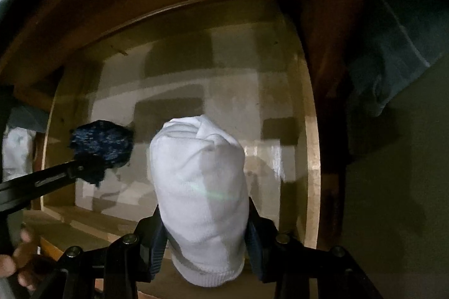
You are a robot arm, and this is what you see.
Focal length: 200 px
distance camera the rolled white sock located at (200,190)
(1) 18.5 centimeters
(2) 12.2 centimeters
(3) 5.3 centimeters
(4) 8.1 centimeters
4
Tell me the width of the rolled white sock located at (200,190) in the real world.
(1) 4.5 centimeters
(2) 7.0 centimeters
1
